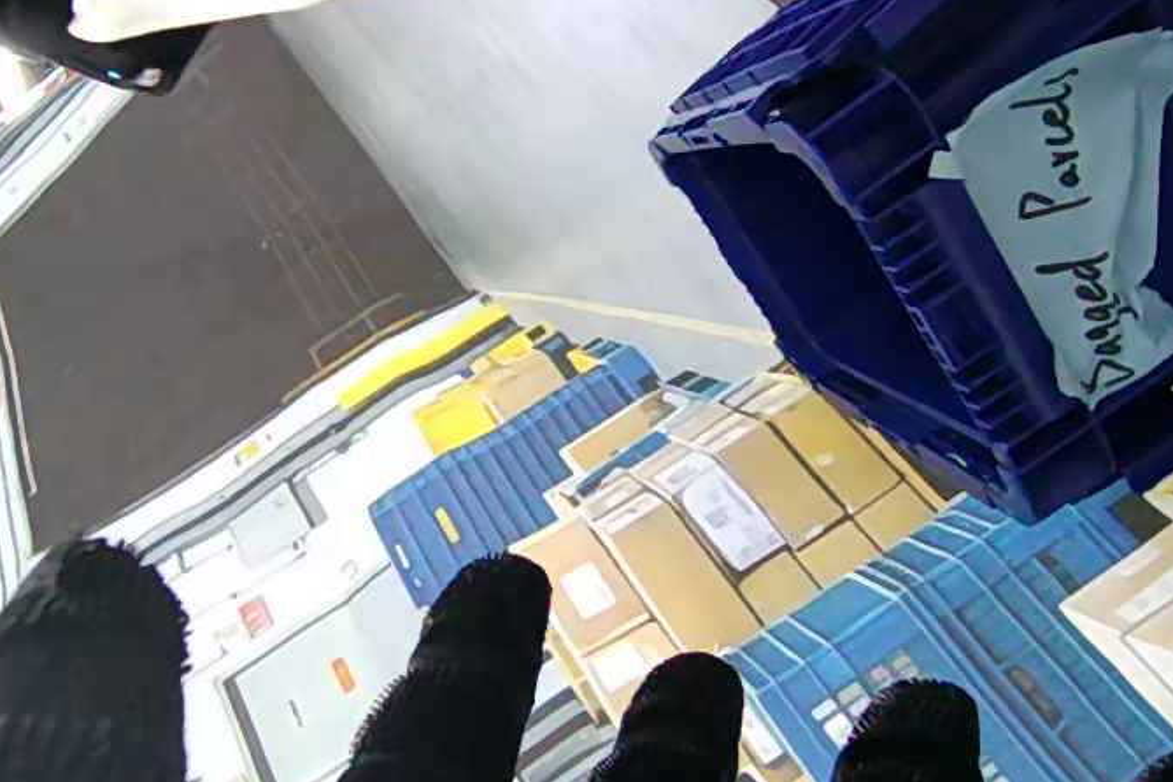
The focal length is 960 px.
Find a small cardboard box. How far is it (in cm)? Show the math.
Position in the image: (595, 600)
Edge pixels: (549, 526), (611, 636)
Apparent size = √((611 − 549)² + (636 − 526)²) = 126 px
Physical size ≈ 8.3 cm
Depth = focal length × physical size / apparent size = 960 × 8.3 / 126 = 63.2 cm
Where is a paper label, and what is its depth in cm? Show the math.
Position in the image: (735, 526)
Edge pixels: (695, 478), (762, 558)
Apparent size = √((762 − 695)² + (558 − 478)²) = 104 px
Physical size ≈ 6.6 cm
Depth = focal length × physical size / apparent size = 960 × 6.6 / 104 = 60.9 cm
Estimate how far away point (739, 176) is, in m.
0.59
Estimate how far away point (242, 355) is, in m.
0.79
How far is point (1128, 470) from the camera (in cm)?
37.1
